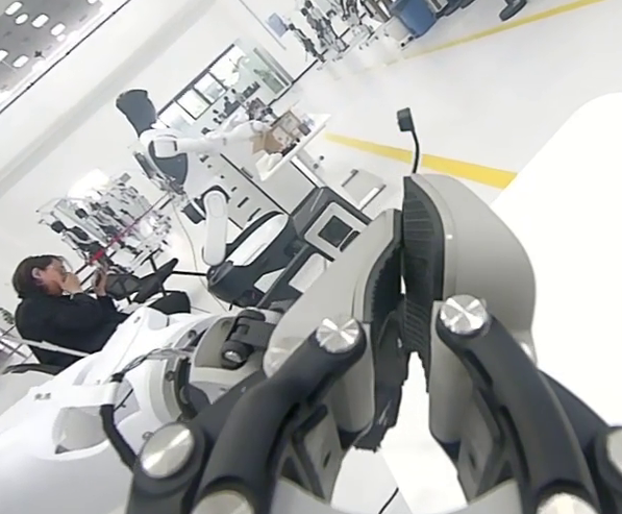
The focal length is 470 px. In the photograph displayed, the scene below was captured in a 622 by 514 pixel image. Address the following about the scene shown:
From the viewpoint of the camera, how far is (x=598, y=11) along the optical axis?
2226 millimetres

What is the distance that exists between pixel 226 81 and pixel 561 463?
256.05 inches

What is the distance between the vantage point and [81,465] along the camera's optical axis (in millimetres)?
344

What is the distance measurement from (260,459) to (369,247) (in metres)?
0.053

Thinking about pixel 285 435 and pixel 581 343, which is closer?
pixel 285 435

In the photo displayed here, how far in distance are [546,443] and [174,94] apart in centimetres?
680.2

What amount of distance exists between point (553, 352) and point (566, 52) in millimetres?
2443

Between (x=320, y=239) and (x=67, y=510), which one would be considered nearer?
(x=320, y=239)

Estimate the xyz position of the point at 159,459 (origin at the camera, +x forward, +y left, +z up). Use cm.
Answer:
(7.7, 2.0, -2.8)

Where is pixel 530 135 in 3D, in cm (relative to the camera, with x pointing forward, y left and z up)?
(198.1, -104.0, 57.8)

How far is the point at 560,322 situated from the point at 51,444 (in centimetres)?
42.3

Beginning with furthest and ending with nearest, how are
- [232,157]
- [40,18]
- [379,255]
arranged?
[40,18] > [232,157] > [379,255]

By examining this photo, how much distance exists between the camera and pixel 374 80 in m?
4.854

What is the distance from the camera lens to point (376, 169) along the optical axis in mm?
3140

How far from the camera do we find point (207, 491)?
0.071m

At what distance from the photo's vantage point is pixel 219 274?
2.971m

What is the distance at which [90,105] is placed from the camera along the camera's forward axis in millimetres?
6290

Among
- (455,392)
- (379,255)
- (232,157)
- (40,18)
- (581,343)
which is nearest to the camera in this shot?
(455,392)

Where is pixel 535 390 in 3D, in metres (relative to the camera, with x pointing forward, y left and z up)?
(0.071, -0.036, -0.021)

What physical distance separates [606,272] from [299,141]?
7.614 feet

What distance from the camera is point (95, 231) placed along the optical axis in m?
5.870

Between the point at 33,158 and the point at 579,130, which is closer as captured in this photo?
the point at 579,130

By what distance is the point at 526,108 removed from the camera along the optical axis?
217.1 cm
